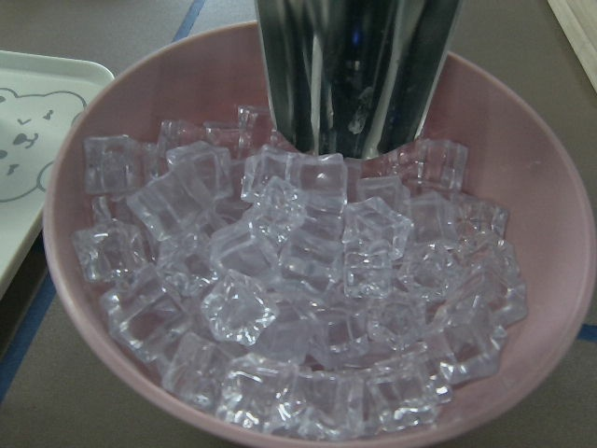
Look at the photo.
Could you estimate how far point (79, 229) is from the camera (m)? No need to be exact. 0.16 m
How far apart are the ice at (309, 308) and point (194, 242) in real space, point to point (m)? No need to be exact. 0.05 m
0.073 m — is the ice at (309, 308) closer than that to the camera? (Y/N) N
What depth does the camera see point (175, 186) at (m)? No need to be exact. 0.19 m
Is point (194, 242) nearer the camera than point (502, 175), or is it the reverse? Point (194, 242)
